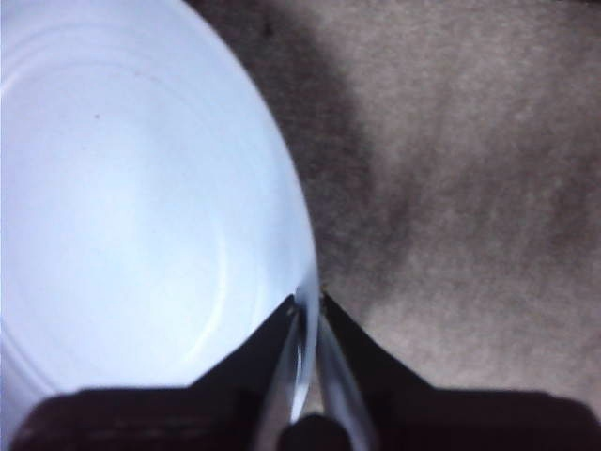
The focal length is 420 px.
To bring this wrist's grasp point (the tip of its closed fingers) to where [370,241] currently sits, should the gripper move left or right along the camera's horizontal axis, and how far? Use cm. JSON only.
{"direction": "right", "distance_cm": 1.9}

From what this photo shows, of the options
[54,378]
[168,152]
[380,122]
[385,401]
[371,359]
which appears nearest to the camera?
[385,401]

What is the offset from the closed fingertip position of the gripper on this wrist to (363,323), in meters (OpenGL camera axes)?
(0.017, -0.003, -0.017)

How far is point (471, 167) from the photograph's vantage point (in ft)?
0.394

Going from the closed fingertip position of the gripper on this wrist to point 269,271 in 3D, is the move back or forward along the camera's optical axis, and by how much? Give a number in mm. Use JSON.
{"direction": "forward", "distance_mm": 21}

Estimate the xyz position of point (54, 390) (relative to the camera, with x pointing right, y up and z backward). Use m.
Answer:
(-0.106, -0.070, -0.179)

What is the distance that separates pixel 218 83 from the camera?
0.449 feet

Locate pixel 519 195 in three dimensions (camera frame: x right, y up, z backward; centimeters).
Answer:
(5.8, 0.8, -11.7)

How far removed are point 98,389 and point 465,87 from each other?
0.111 metres

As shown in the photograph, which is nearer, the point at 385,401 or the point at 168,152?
the point at 385,401

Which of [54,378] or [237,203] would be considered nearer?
[237,203]

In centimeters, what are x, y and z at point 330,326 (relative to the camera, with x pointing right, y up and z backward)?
(0.6, -2.6, -10.7)

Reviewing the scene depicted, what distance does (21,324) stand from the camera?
179 millimetres

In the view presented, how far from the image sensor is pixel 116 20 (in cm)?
14.0

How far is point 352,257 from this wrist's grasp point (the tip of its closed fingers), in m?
0.027

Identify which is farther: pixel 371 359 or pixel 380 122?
pixel 380 122

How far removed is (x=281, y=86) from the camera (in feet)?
0.440

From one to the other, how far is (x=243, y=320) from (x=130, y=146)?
7.4 cm

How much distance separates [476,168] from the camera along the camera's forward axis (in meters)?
0.120

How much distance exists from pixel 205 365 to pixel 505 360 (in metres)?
0.103

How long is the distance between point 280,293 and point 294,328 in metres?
0.034

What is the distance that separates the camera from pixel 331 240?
13.8 cm

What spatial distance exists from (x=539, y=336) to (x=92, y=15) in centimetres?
17.3

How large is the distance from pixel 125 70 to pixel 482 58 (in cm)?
11.3

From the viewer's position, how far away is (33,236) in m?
0.170

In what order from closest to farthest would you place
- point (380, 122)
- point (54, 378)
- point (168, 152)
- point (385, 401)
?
point (385, 401), point (380, 122), point (168, 152), point (54, 378)

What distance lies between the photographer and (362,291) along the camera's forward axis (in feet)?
0.452
